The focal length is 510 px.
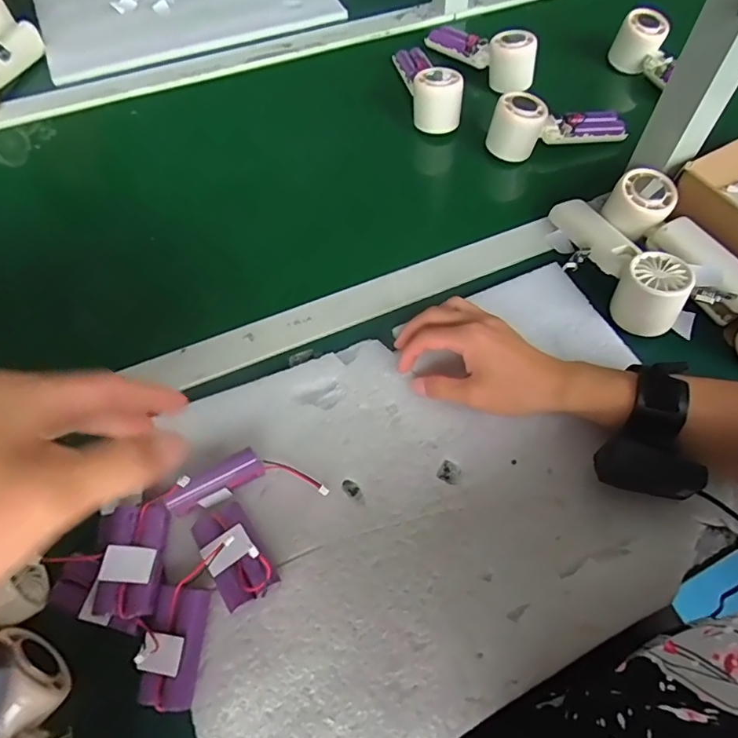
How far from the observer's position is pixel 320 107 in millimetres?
655

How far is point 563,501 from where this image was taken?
372 mm

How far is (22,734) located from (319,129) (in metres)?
0.634

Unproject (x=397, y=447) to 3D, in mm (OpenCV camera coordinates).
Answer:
(23, 61, 405)

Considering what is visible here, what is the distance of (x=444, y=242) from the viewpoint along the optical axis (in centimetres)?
69.6

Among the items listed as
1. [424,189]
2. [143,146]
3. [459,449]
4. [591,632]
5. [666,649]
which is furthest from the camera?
[143,146]

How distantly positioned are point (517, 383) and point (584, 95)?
21.69 inches

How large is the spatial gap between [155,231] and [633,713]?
810 mm

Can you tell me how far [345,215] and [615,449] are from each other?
508 mm

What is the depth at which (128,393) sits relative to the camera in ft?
0.722

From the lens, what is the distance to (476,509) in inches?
14.93

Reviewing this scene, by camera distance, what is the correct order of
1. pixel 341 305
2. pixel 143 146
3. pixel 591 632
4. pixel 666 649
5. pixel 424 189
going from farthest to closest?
pixel 143 146 → pixel 424 189 → pixel 341 305 → pixel 591 632 → pixel 666 649

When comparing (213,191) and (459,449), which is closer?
(459,449)

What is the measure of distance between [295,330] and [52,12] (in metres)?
0.683

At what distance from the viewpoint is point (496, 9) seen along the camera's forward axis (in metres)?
0.727

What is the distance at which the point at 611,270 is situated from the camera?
1.505 feet

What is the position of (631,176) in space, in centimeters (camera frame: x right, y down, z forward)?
(25.0, -18.3, 46.6)

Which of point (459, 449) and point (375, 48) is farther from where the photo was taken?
point (375, 48)

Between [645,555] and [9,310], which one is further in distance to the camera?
[9,310]

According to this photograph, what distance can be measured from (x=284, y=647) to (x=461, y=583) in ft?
0.402

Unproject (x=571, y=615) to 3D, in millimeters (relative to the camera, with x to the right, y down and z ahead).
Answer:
(134, 162, 339)

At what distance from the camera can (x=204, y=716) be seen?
1.071 feet

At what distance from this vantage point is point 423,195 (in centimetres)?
65.7
